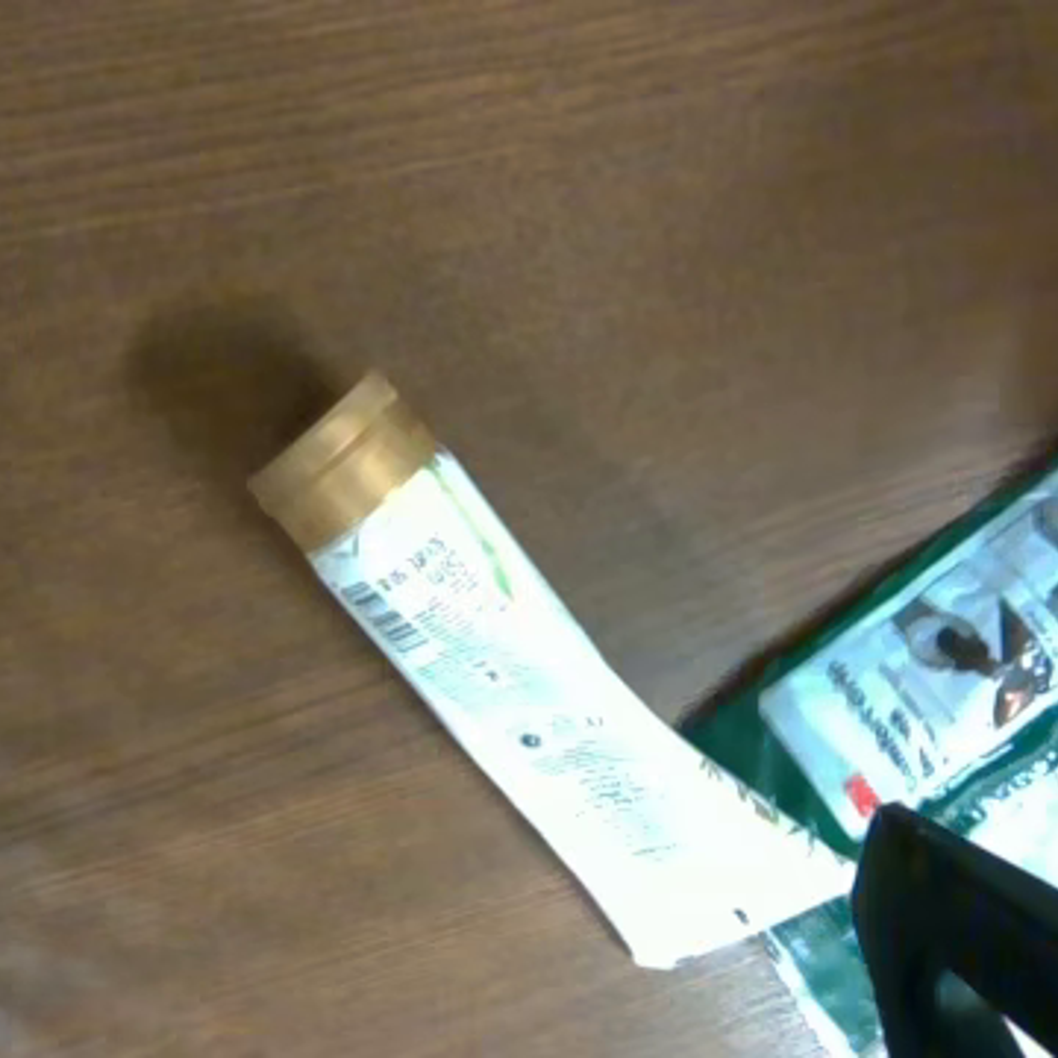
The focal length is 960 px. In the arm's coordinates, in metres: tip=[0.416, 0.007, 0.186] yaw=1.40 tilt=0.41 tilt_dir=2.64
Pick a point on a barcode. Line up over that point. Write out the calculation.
Barcode: pixel (398, 630)
Going straight down, the gripper lands at: (298, 596)
Gap right in the picture ≈ 0.025 m
Gap up in the picture ≈ -0.004 m
Picture right, in the arm's axes = (cos(yaw), sin(yaw)) = (cos(1.40), sin(1.40)) = (0.170, 0.985)
Picture up, in the arm's axes = (-sin(yaw), cos(yaw)) = (-0.985, 0.170)
Move = gap right × picture right + gap up × picture up = 0.025 × (0.170, 0.985) + (-0.004) × (-0.985, 0.170) = (0.008, 0.024) m
Goal = tip + move = (0.416, 0.007) + (0.008, 0.024) = (0.424, 0.031) m
Distance to move = √(0.008² + 0.024²) = 0.025 m
Lined up to begin with (within 0.02 m)? 0.025 ≥ 0.02, so no
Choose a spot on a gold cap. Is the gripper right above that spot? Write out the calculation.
Gold cap: pixel (365, 451)
Going straight down, the gripper lands at: (298, 596)
Gap right in the picture ≈ 0.015 m
Gap up in the picture ≈ 0.044 m
Picture right, in the arm's axes = (cos(yaw), sin(yaw)) = (cos(1.40), sin(1.40)) = (0.170, 0.985)
Picture up, in the arm's axes = (-sin(yaw), cos(yaw)) = (-0.985, 0.170)
Move = gap right × picture right + gap up × picture up = 0.015 × (0.170, 0.985) + 0.044 × (-0.985, 0.170) = (-0.041, 0.022) m
Goal = tip + move = (0.416, 0.007) + (-0.041, 0.022) = (0.375, 0.029) m
Distance to move = √((-0.041)² + 0.022²) = 0.047 m
Lined up (within 0.02 m)? 0.047 ≥ 0.02, so no
